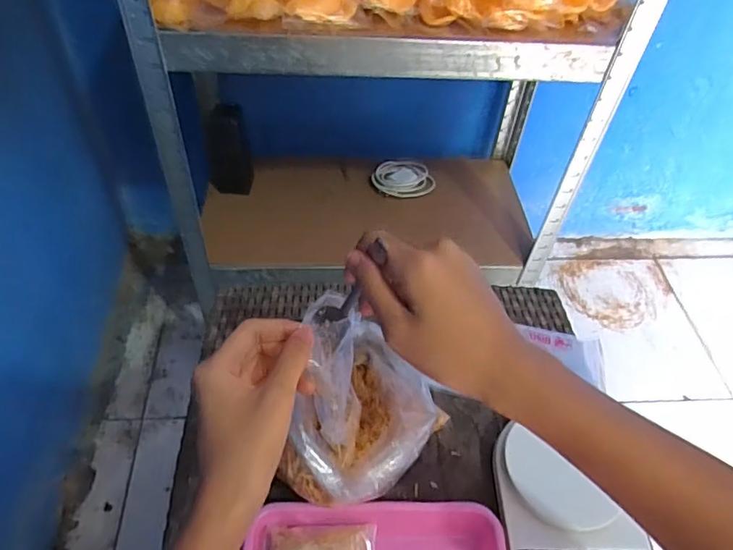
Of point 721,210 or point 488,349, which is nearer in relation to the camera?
point 488,349

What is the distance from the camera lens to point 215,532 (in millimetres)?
302

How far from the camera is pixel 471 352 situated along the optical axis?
11.59 inches

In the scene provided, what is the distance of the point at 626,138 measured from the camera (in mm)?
1163

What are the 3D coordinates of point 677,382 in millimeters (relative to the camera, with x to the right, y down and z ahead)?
(655, 226, 1121)

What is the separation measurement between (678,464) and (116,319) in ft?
3.517

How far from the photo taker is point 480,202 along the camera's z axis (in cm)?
99.0

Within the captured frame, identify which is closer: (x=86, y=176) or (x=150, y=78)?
(x=150, y=78)

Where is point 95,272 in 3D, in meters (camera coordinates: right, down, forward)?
(-0.495, -0.005, 0.971)

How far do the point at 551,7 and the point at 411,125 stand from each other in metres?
0.473

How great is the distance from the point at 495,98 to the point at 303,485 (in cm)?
83.6

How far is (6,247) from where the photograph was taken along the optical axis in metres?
0.706

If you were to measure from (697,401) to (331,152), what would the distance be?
897mm

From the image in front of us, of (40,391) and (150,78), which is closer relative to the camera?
(150,78)

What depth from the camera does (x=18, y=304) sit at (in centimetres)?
72.9

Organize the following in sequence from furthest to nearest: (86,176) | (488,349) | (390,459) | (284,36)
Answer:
1. (86,176)
2. (284,36)
3. (390,459)
4. (488,349)

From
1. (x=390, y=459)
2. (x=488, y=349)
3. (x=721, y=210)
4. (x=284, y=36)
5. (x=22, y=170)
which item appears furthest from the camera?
(x=721, y=210)

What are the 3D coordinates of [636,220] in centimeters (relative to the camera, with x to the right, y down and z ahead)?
(67.8, -13.7, 133.7)

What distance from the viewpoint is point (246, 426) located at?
32.5 centimetres

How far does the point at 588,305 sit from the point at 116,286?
3.460 feet

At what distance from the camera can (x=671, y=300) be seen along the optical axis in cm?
126.8

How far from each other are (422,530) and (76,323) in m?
0.691

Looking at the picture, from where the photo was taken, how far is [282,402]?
33.6 centimetres
